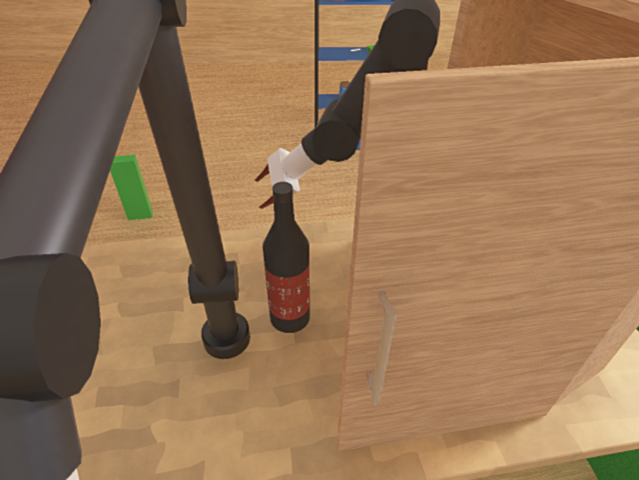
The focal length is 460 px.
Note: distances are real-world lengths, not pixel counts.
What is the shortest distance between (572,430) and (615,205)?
45.7 centimetres

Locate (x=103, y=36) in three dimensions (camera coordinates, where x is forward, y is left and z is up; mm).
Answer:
(305, 145, 136)

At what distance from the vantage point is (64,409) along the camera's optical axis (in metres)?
0.21

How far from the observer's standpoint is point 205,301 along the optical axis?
2.297 ft

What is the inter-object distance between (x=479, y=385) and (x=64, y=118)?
1.864ft

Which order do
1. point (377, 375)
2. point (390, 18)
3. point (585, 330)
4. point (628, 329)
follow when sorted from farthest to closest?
point (628, 329)
point (390, 18)
point (585, 330)
point (377, 375)

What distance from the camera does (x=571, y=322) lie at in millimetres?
539

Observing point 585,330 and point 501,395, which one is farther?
point 501,395

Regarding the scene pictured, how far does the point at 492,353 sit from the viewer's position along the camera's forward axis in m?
0.56

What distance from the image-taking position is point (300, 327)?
0.83 metres

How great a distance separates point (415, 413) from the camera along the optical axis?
2.081 ft

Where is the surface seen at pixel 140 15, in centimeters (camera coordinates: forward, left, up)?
(34.1, 13.4, 16.8)

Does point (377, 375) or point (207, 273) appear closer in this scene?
point (377, 375)

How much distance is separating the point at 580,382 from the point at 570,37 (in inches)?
20.83

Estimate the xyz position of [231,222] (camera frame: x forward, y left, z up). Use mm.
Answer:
(2242, 435, 86)

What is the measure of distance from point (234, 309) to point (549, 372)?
1.573ft

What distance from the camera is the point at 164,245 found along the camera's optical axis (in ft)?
3.29

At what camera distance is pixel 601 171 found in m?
0.38

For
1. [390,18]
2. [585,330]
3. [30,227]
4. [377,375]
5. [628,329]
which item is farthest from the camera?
[628,329]

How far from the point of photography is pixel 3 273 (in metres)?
0.18

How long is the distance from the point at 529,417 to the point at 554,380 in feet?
0.36

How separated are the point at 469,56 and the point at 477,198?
0.36 metres
